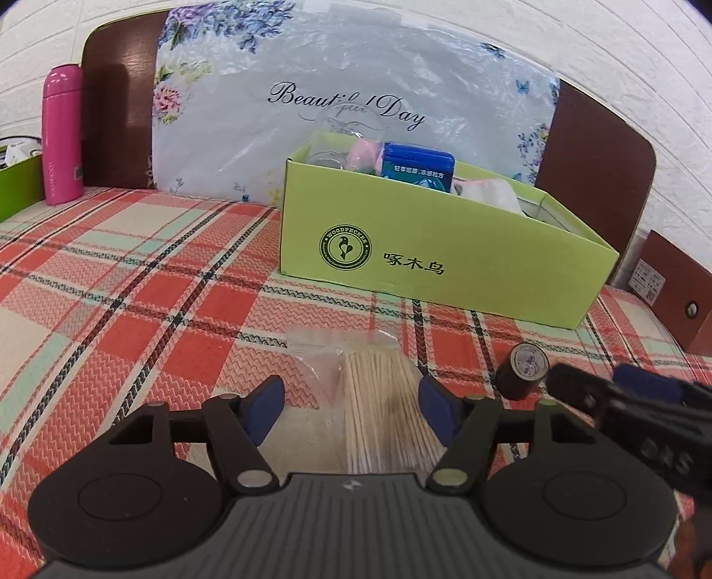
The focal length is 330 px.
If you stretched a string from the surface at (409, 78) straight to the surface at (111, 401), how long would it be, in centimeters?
They're about 37.8 centimeters apart.
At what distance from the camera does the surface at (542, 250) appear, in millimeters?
Maybe 216 millimeters.
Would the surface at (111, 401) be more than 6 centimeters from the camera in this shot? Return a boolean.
True
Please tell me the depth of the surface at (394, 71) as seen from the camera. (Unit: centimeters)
Close to 28.8 centimeters.
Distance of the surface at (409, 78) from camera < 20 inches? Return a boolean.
True
